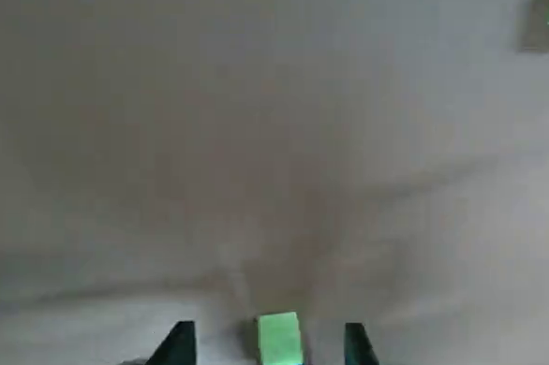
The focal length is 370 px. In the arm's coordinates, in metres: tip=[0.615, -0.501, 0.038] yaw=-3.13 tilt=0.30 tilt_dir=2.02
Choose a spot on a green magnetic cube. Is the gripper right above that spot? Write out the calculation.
Green magnetic cube: at (278, 339)
Going straight down, the gripper lands at: (267, 289)
Gap right in the image ≈ 0.004 m
Gap up in the image ≈ -0.019 m
Image right, in the arm's axes = (cos(yaw), sin(yaw)) = (cos(-3.13), sin(-3.13)) = (-1.000, -0.012)
Image up, in the arm's axes = (-sin(yaw), cos(yaw)) = (0.012, -1.000)
Move = gap right * image right + gap up * image up = 0.004 * (-1.000, -0.012) + (-0.019) * (0.012, -1.000) = (-0.004, 0.019) m
New position = tip + move = (0.615, -0.501) + (-0.004, 0.019) = (0.611, -0.482) m
Distance to move = sqrt((-0.004)^2 + 0.019^2) = 0.019 m
Lined up (within 0.02 m)? 0.019 < 0.02, so yes
